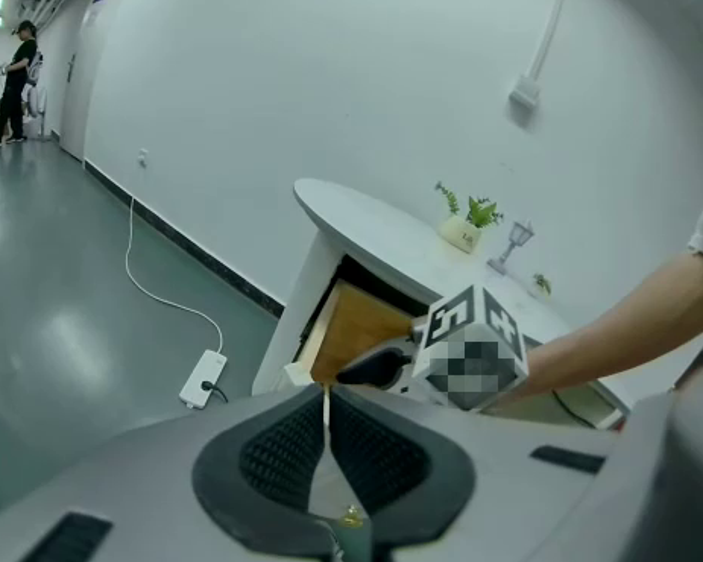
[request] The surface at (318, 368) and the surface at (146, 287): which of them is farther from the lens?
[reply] surface at (146, 287)
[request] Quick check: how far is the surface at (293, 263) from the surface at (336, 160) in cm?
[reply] 48.4
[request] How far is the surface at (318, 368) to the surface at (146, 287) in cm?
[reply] 102.8
